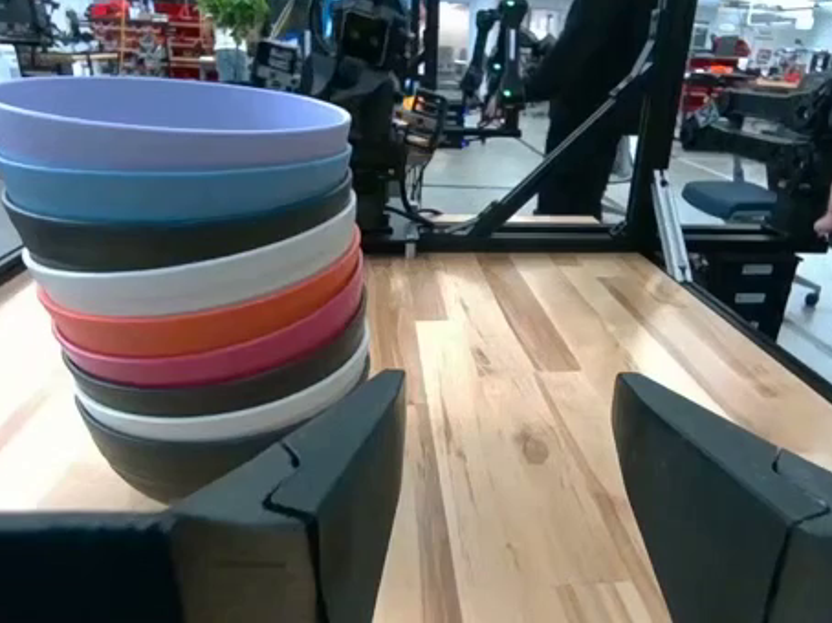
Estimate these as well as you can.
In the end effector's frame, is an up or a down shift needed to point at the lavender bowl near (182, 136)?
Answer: up
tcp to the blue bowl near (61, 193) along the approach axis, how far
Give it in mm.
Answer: 111
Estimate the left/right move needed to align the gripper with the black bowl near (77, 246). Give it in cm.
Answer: left by 15.2
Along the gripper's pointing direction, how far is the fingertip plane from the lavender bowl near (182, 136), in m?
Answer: 0.118
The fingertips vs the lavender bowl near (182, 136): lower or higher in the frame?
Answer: Lower
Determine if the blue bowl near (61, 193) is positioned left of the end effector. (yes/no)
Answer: Yes
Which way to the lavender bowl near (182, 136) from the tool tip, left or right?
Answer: left
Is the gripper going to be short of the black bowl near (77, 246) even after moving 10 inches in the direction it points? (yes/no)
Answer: No
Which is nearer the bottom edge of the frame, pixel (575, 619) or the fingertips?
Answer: Pixel (575, 619)
